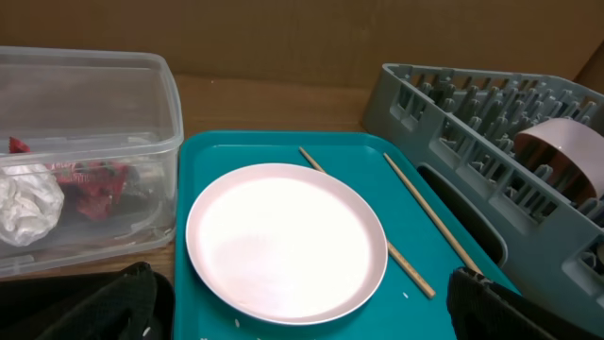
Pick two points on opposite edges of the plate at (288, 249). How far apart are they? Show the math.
Actual span ≈ 18.0 cm
Edges: (187, 244), (386, 244)
Apparent span = 386 − 187 = 199 px
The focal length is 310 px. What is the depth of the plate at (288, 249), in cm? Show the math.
Distance = focal length × actual span / apparent span = 310 × 18.0 / 199 = 28.0 cm
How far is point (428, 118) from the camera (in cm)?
39.9
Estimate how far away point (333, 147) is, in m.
0.445
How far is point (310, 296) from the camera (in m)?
0.253
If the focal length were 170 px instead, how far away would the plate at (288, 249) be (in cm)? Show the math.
Distance = focal length × actual span / apparent span = 170 × 18.0 / 199 = 15.4 cm
